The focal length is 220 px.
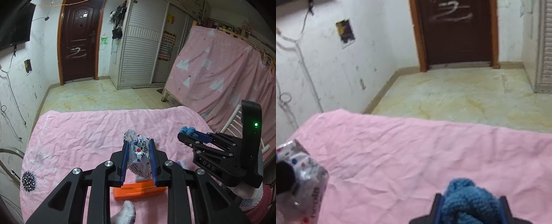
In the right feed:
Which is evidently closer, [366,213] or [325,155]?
[366,213]

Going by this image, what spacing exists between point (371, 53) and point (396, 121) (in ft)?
6.17

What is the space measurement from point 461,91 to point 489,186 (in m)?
1.83

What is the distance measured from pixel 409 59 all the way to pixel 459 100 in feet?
3.26

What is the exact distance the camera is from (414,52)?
2491 millimetres

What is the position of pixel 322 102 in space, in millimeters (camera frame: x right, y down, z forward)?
(-627, -89, 1402)

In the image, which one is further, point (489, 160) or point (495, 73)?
point (495, 73)

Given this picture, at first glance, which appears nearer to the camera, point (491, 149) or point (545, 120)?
point (491, 149)

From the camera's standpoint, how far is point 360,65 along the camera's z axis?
188.2 cm

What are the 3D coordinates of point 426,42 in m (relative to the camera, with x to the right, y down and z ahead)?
(0.112, -0.795, 2.426)

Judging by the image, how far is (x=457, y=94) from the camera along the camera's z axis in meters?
1.94

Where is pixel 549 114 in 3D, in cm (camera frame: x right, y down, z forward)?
(99.9, -1.0, 141.8)

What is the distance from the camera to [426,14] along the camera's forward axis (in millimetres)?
2255

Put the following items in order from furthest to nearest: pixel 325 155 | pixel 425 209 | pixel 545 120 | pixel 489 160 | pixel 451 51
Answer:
pixel 451 51 > pixel 545 120 > pixel 325 155 > pixel 489 160 > pixel 425 209

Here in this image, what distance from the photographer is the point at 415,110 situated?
6.115ft

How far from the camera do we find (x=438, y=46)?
240.9 cm

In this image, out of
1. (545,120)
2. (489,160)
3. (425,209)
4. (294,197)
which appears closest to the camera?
(294,197)

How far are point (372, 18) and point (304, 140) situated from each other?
6.518 feet

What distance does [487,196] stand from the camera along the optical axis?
0.09 meters

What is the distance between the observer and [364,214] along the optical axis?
0.20 meters

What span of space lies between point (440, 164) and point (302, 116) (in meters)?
1.21

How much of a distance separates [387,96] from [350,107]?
0.57m

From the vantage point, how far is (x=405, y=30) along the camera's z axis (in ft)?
7.76
